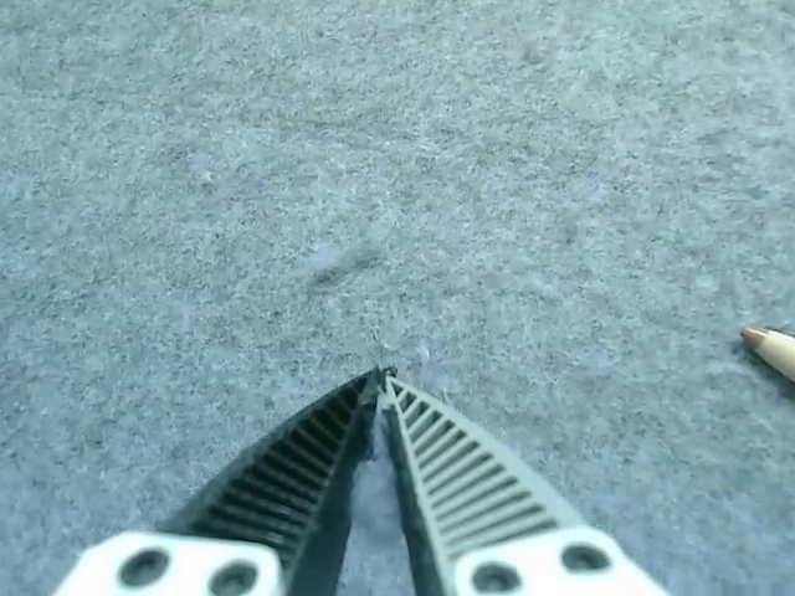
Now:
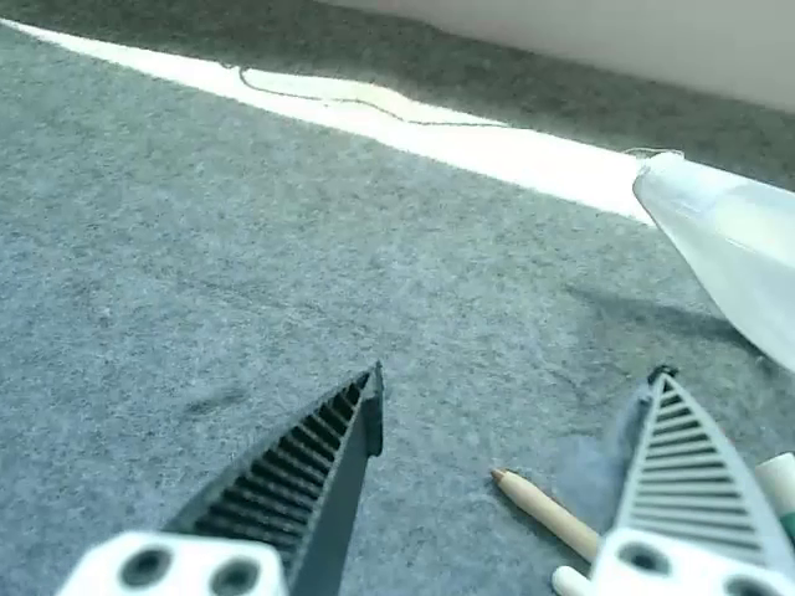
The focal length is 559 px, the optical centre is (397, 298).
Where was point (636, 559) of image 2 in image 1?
on the gripper
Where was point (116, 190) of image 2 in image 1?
[195, 28]
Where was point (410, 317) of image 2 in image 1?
[591, 124]
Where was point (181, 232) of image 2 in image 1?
[276, 64]
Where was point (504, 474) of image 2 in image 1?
[766, 336]
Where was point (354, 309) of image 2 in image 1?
[509, 126]
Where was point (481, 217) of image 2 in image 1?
out of view
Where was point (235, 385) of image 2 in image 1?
[366, 246]
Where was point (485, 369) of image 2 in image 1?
[716, 183]
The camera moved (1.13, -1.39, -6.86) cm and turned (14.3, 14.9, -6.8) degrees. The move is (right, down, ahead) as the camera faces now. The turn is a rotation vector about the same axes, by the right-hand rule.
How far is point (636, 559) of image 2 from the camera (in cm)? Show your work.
In image 1: it moves with the camera, so can't triangulate
Depth ≈ 7.3 cm
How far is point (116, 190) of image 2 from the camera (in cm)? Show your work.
In image 1: (195, 28)
Lens distortion: small
Without the rotation = (195, 28) rotated by (-14.3, -14.9, 6.8) degrees = (67, 132)
Parallax in y = 132 − 190 = -58 px
Pixels from centre = 132 − 298 = -166 px
Depth = (focal length × move down − pixels from centre × move ahead) ÷ parallax = (559 × (-1.39) − (-166) × (-6.86)) ÷ (-58) = (-777.01 − 1138.76) ÷ (-58) = -1915.77 ÷ (-58) = 33.0 cm
